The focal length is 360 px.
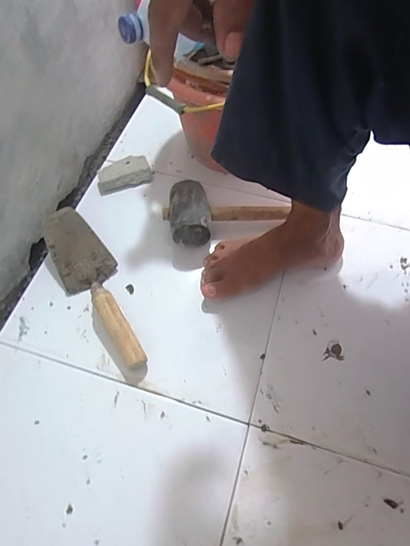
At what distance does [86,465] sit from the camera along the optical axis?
475mm

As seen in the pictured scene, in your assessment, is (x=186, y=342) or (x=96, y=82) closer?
(x=186, y=342)

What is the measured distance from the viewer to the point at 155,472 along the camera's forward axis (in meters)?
0.468

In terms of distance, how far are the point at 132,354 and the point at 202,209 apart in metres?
0.253

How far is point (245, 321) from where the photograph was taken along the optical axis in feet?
1.879

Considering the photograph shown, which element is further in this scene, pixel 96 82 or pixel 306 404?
pixel 96 82

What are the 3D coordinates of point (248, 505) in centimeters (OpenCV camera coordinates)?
(5.4, 29.3, 45.4)

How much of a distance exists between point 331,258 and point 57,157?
51.0 cm

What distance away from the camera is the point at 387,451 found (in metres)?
0.480

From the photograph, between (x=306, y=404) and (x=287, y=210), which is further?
(x=287, y=210)

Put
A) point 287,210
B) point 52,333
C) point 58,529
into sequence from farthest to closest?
point 287,210, point 52,333, point 58,529

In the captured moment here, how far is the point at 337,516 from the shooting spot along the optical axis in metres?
0.447

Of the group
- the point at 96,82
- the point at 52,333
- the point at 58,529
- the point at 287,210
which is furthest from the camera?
the point at 96,82

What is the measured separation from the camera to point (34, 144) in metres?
0.585

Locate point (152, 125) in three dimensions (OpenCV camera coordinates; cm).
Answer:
(-11.6, -32.8, 80.1)

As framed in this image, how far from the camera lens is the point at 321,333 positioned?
56.0 centimetres

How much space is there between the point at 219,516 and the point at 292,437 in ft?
0.443

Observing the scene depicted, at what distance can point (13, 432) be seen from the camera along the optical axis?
490 millimetres

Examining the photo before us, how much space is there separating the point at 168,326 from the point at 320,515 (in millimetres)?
319

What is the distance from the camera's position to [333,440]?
0.488 metres

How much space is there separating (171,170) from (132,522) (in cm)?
59.3

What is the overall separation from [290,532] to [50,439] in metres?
0.331

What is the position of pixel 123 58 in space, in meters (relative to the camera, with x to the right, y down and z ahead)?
(-0.177, -0.463, 0.779)
